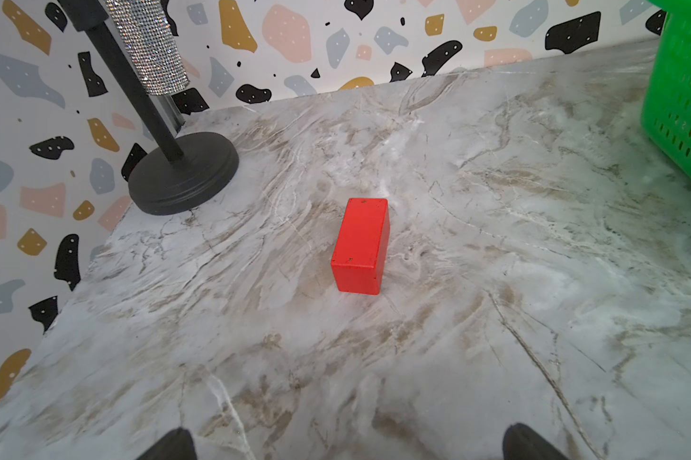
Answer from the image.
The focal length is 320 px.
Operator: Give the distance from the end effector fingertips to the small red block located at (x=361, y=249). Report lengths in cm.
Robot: 11.7 cm.
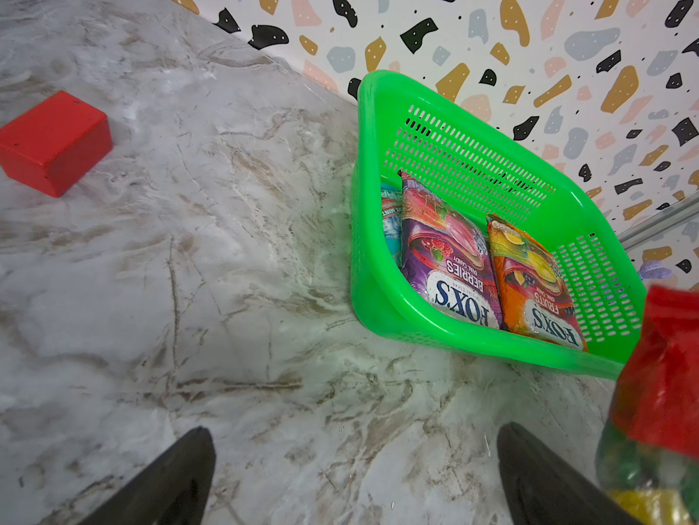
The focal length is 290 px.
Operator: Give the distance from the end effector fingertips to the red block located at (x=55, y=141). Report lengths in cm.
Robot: 23.5 cm.
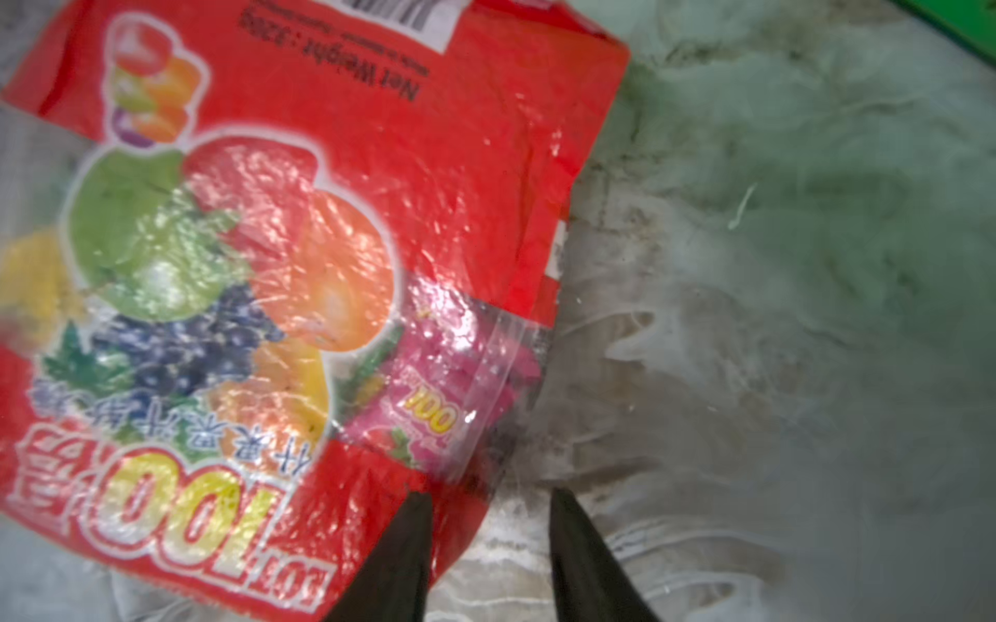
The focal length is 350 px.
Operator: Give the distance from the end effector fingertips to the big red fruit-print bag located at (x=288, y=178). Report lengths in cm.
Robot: 9.2 cm.
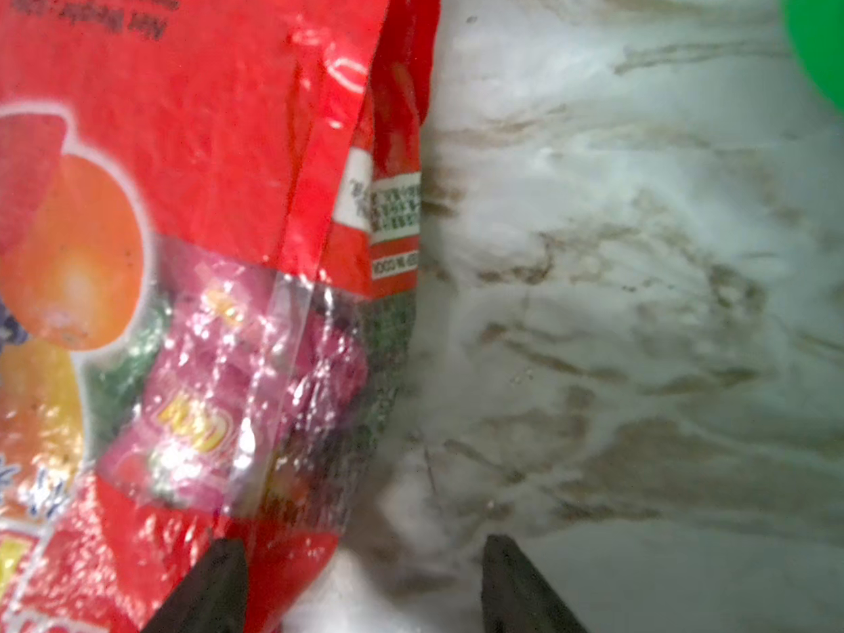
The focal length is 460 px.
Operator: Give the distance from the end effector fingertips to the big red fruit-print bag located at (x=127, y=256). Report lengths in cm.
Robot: 7.6 cm.
